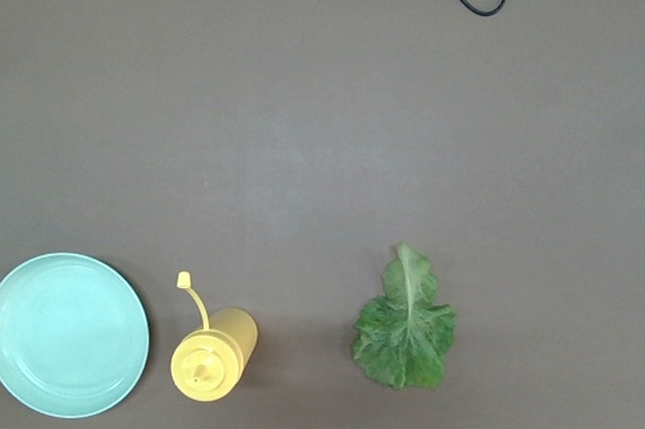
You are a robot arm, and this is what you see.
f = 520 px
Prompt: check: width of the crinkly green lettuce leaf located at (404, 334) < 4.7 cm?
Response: no

